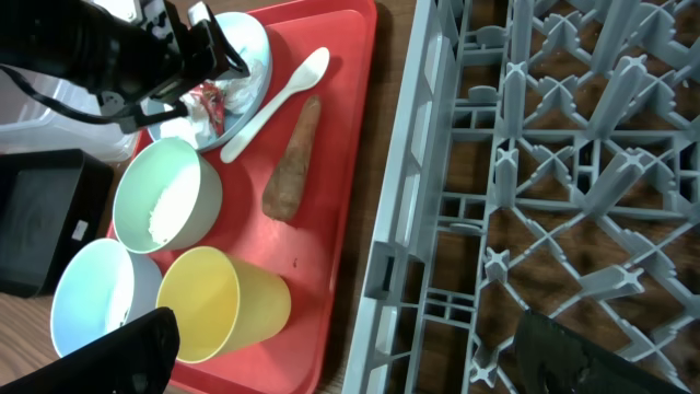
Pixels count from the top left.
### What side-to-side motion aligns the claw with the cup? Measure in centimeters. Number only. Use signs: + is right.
-10.7

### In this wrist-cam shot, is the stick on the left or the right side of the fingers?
left

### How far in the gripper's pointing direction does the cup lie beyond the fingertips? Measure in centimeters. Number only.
15.9

